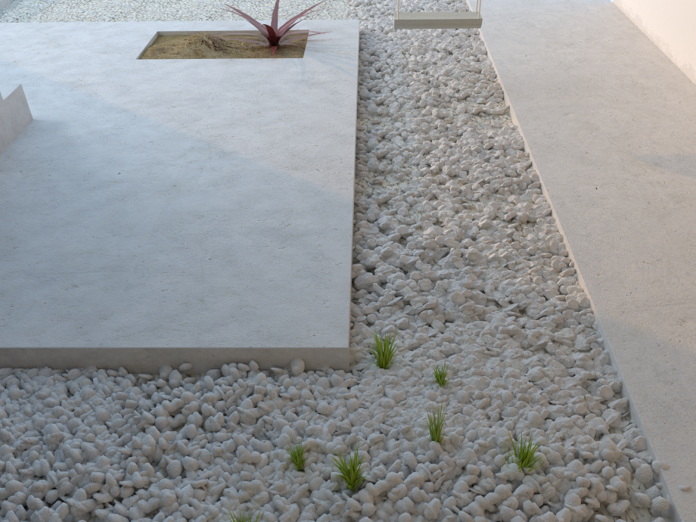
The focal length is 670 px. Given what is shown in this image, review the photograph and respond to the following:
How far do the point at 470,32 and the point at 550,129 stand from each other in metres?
1.65

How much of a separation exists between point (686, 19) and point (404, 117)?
70.9 inches

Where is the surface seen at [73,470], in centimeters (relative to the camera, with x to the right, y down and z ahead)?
(-73, 55, 173)

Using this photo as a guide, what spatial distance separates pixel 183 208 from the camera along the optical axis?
273cm

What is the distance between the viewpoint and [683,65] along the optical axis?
158 inches

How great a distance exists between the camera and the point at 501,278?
7.99 feet

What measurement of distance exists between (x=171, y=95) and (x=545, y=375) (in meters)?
2.61

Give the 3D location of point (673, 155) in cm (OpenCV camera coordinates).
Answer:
(152, -49, 316)

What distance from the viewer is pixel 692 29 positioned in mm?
3921

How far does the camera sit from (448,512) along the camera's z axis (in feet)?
5.27

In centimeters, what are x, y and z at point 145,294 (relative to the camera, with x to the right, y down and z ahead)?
(-69, 12, 227)

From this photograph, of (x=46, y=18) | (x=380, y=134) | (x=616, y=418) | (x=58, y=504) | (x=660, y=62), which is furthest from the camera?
(x=46, y=18)

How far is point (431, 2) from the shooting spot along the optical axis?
211 inches

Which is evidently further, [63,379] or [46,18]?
[46,18]

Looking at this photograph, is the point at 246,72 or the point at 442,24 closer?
the point at 442,24

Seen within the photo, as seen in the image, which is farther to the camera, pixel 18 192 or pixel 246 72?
pixel 246 72

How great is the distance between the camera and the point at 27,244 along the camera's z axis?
2.54 metres

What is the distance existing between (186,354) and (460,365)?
0.85 metres

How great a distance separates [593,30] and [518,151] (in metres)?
1.92

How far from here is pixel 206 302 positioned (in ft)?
7.30

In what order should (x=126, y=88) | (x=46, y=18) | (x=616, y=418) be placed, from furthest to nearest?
(x=46, y=18), (x=126, y=88), (x=616, y=418)

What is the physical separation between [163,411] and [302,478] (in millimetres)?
469

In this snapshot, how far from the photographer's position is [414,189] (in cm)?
299
